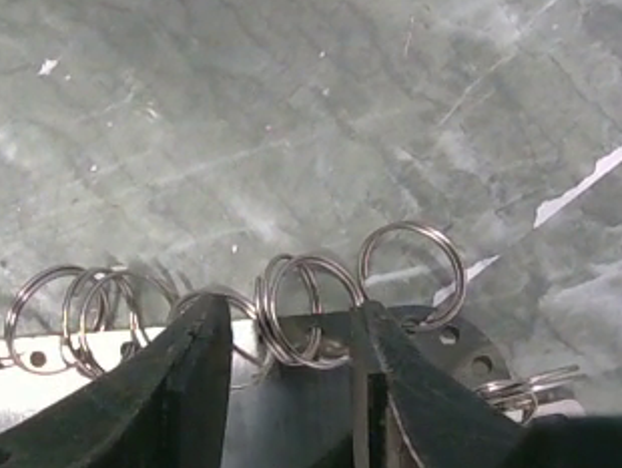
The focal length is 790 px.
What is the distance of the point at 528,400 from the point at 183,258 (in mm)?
81

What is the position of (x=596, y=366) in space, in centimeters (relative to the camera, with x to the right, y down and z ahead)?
(6.2, 2.9, 17.0)

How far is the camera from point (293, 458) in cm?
17.3

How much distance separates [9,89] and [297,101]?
0.06 metres

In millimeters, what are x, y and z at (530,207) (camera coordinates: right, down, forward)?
(47, -6, 169)

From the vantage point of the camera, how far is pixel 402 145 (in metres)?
0.17

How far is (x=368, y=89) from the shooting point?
0.556ft

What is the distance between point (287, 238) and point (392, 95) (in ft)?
0.12

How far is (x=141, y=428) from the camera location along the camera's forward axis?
85 millimetres

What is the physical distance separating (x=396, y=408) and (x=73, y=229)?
10.6 cm

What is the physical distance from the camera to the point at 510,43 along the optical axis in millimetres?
168

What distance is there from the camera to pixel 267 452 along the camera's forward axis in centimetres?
17.3

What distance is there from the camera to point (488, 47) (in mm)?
168

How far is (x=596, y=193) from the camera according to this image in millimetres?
169

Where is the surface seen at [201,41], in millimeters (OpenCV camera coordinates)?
(-24, -42, 171)

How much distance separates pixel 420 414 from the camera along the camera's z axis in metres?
0.09

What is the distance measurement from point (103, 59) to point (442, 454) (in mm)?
127

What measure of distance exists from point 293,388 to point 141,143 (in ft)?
0.21
